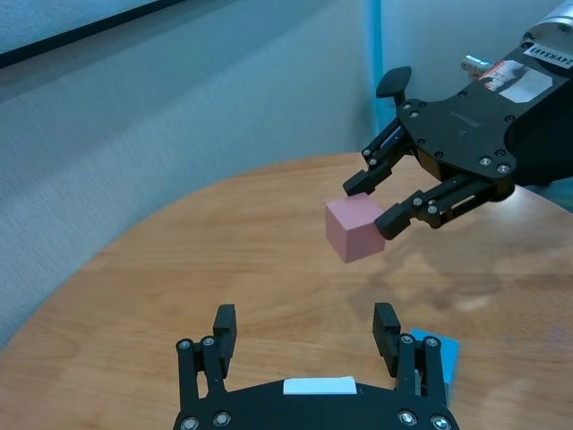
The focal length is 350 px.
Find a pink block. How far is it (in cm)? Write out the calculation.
Location: (353, 235)
Endpoints: (348, 198), (363, 256)
Size in the image = sqrt((363 - 348)^2 + (256 - 198)^2) = 60 px
Real size: about 3.9 cm
Distance from the camera = focal length * real size / size in the image = 350 * 3.9 / 60 = 22.8 cm
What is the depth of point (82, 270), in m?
0.464
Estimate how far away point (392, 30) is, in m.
1.163
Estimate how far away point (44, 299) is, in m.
0.438
